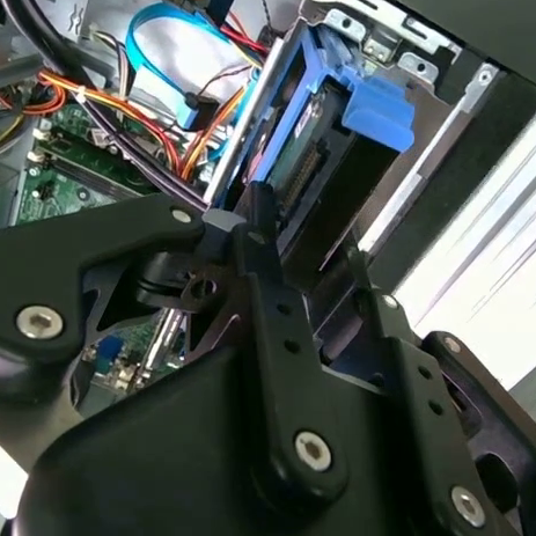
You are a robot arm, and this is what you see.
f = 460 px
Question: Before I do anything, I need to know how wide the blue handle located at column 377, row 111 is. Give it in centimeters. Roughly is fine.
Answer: 2

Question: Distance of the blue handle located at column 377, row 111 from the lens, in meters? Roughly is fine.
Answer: 0.12

